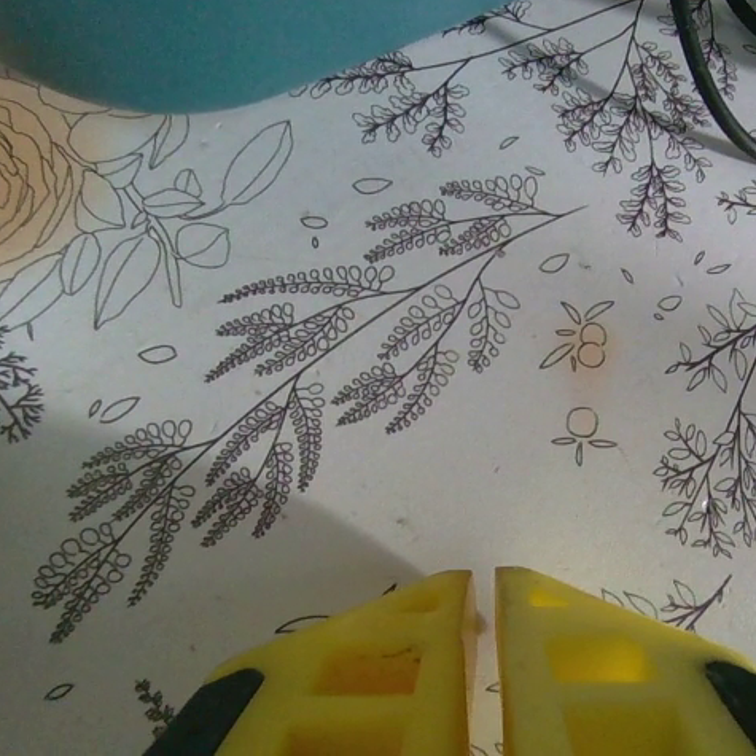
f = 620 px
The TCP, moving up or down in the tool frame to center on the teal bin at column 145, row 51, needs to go 7.5 centimetres up.
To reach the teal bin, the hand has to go left.
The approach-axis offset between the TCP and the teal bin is 3.0 centimetres.
